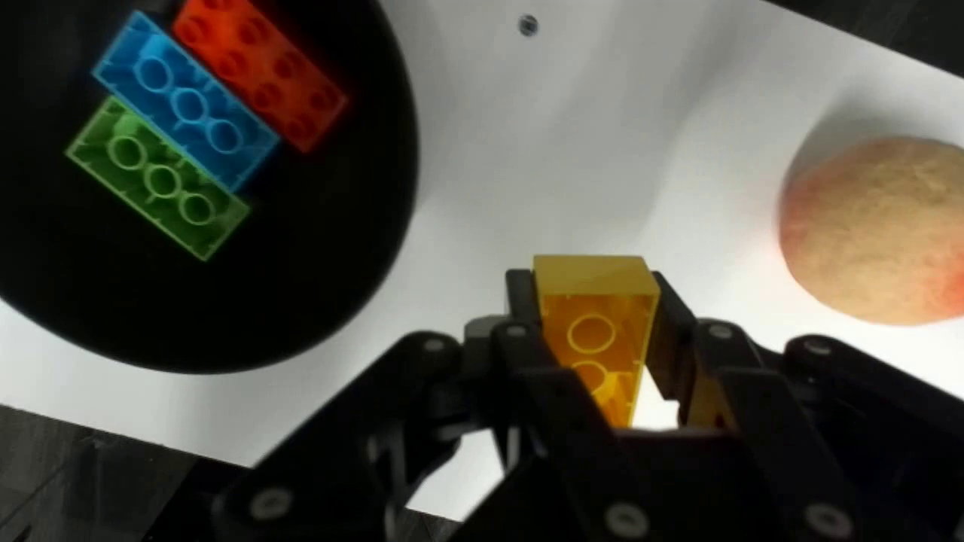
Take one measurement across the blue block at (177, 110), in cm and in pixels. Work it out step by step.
Physical span ≈ 3.0 cm
Endpoints: (158, 132), (210, 74)
Span in pixels = √((210 - 158)² + (132 - 74)²) = 78 px
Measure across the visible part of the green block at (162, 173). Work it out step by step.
Physical span ≈ 2.8 cm
Endpoints: (134, 209), (179, 153)
Span in pixels = √((179 - 134)² + (209 - 153)²) = 72 px
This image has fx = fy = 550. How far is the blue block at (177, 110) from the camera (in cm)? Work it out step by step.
Depth = focal length × physical span / span in pixels = 550 × 3.0 / 78 = 21.2 cm
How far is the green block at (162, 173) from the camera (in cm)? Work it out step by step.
Depth = focal length × physical span / span in pixels = 550 × 2.8 / 72 = 21.4 cm
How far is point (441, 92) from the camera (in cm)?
23.3
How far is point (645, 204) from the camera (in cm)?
25.2
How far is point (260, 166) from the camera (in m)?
0.228
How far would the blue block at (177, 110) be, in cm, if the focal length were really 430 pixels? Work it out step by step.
Depth = focal length × physical span / span in pixels = 430 × 3.0 / 78 = 16.5 cm
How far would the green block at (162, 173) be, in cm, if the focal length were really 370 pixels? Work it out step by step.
Depth = focal length × physical span / span in pixels = 370 × 2.8 / 72 = 14.4 cm
